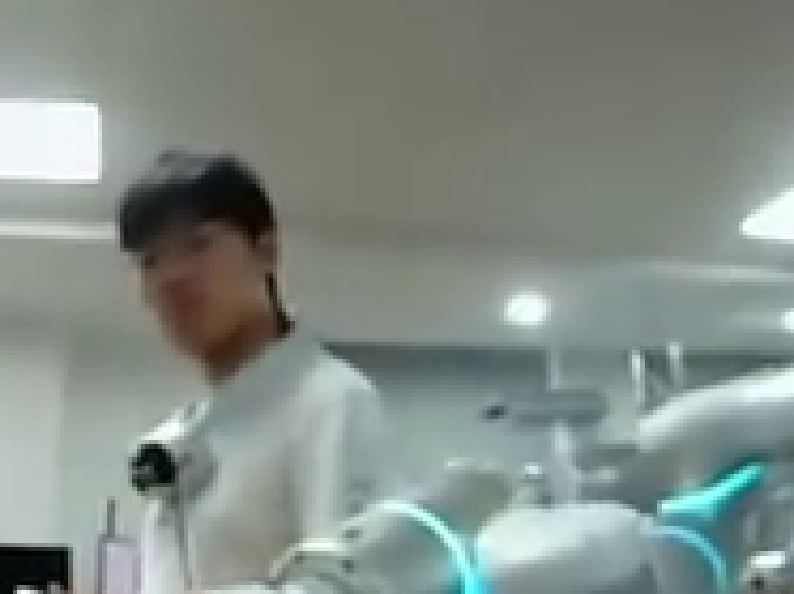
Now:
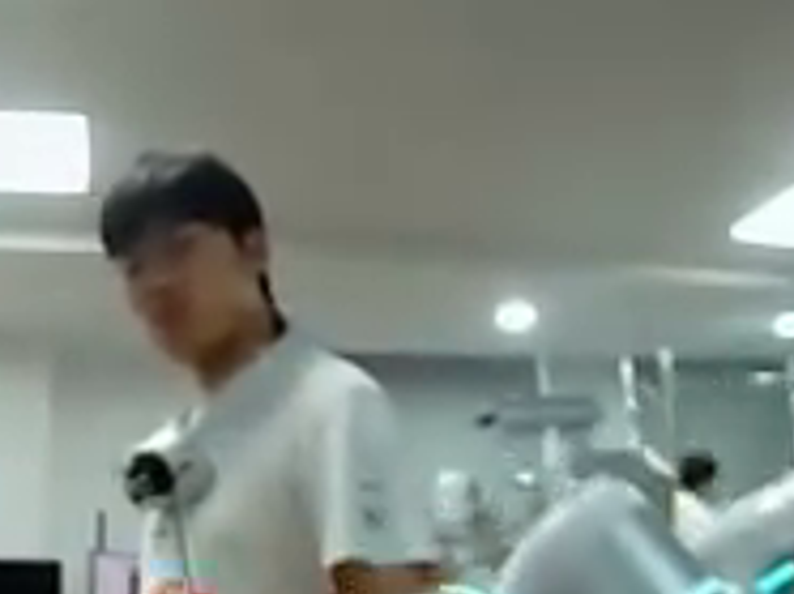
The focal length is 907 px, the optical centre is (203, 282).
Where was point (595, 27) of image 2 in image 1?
[604, 22]
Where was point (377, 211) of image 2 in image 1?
[387, 202]
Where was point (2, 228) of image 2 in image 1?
[14, 215]
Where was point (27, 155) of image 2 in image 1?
[40, 144]
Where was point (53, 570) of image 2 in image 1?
[62, 556]
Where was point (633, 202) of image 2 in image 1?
[643, 196]
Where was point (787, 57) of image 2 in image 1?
out of view
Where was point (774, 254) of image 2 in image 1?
[784, 250]
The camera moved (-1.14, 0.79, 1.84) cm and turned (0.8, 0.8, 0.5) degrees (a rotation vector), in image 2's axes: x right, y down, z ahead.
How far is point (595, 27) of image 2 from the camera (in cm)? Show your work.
Same point in image 1: (604, 22)
Lens distortion: too large to triangulate
Estimated depth ~ 253.2 cm
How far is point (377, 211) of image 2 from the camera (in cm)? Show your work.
Same point in image 1: (387, 202)
Lens distortion: small
With the camera's turn undone = (387, 202) rotated by (-0.8, -0.8, -0.5) degrees = (373, 213)
Shift in x = 373 - 377 = -4 px, too small to triangulate
Estimated depth ~ 391.0 cm
